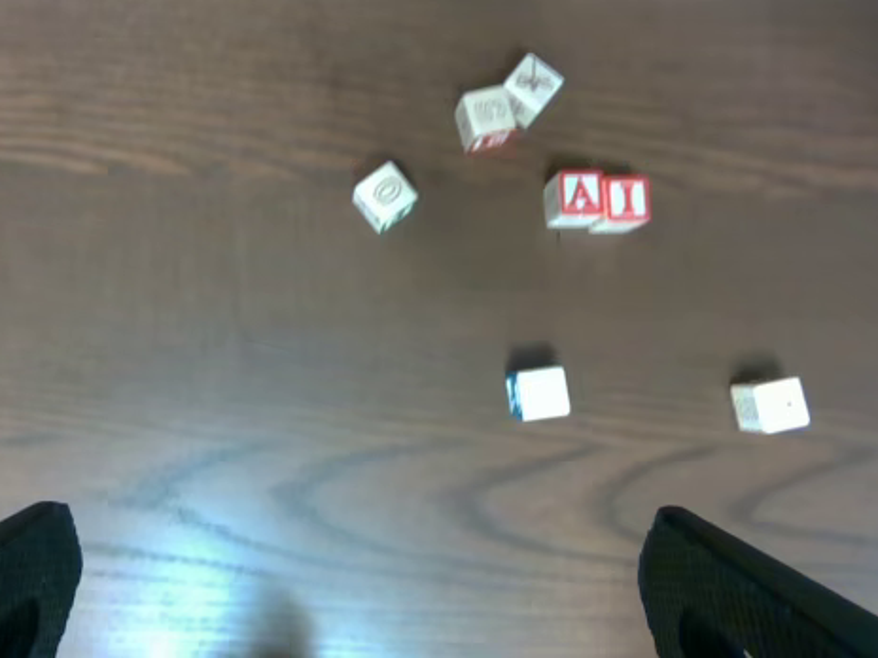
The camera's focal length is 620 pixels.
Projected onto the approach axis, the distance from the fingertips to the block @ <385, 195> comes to 32 cm.
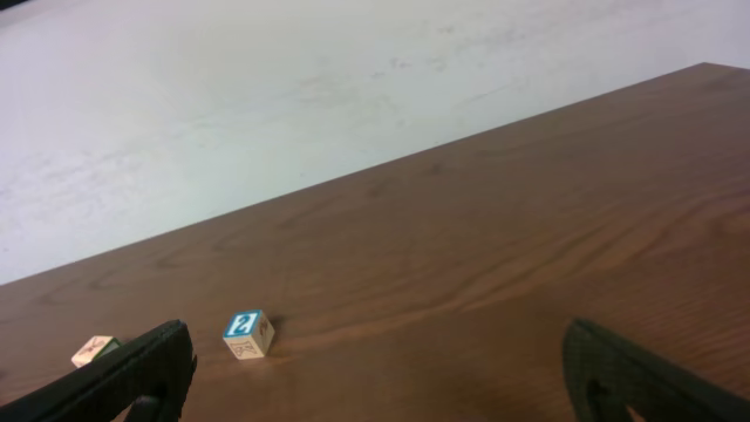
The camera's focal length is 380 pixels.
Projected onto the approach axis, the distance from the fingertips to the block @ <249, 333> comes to 18 cm.
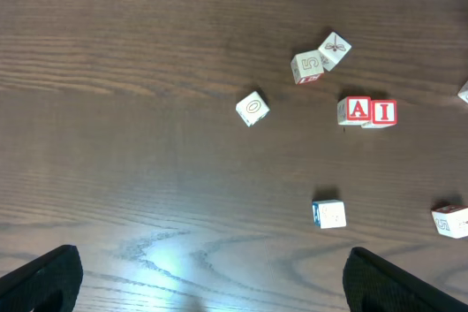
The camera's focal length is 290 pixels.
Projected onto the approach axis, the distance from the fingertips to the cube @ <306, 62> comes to 30 cm.
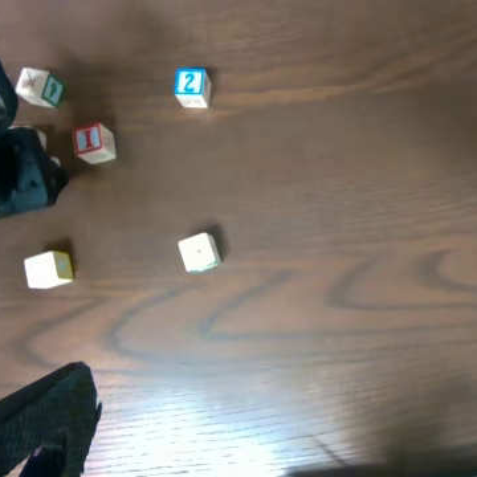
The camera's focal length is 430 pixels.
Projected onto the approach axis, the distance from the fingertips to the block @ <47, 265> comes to 30 cm.
